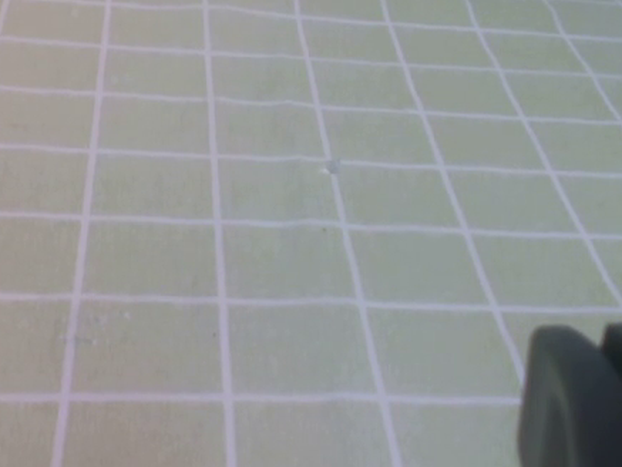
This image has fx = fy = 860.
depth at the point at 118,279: 0.307 metres
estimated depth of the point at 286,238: 0.336 metres
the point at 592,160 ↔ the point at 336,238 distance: 0.139 metres
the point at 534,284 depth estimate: 0.340 metres
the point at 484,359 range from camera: 0.307 metres
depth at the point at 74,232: 0.321 metres
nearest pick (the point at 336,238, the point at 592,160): The point at 336,238
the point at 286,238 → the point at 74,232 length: 0.081 metres
